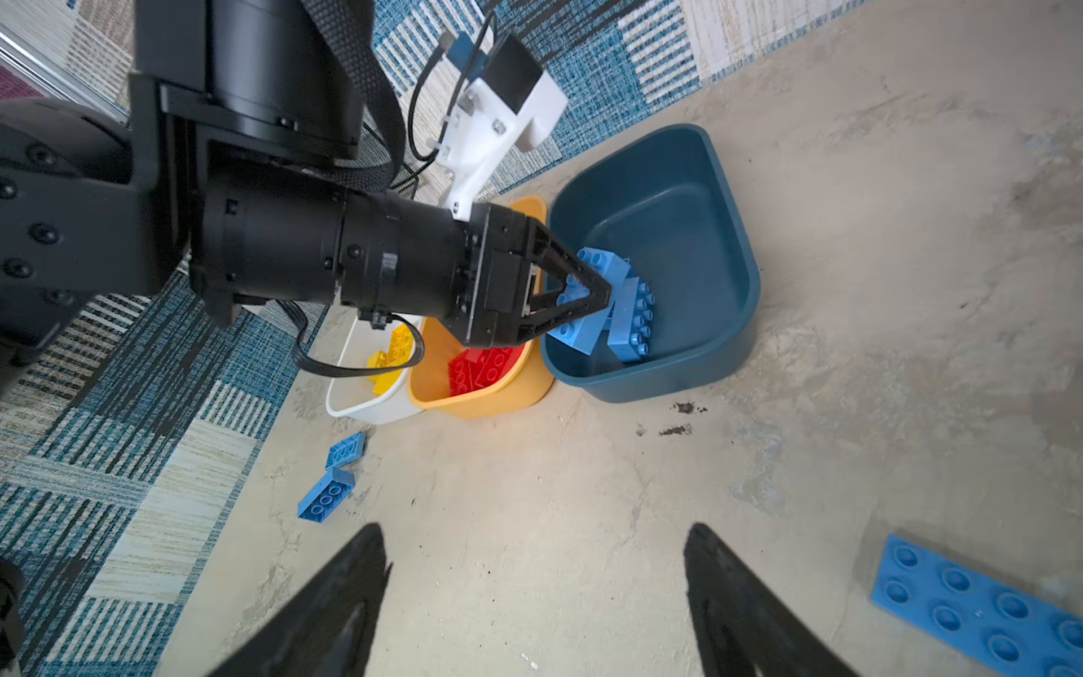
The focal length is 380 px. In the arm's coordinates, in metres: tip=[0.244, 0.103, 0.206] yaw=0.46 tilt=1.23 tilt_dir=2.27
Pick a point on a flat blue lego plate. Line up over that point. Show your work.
Flat blue lego plate: at (985, 610)
Spot straight below the gripper: (725, 624)
Offset right in the image ≈ 0.110 m
Offset up in the image ≈ 0.000 m
Image right, in the arm's axes = (cos(yaw), sin(yaw)) = (cos(0.46), sin(0.46)) = (0.896, 0.444)
Image up, in the arm's axes = (-sin(yaw), cos(yaw)) = (-0.444, 0.896)
Move = offset right × image right + offset up × image up = 0.110 × (0.896, 0.444) + 0.000 × (-0.444, 0.896) = (0.099, 0.049) m
Goal = tip + move = (0.244, 0.103) + (0.099, 0.049) = (0.343, 0.152) m
Length of the move = √(0.099² + 0.049²) = 0.110 m
Lined up before the move (within 0.02 m)? 0.110 ≥ 0.02, so no
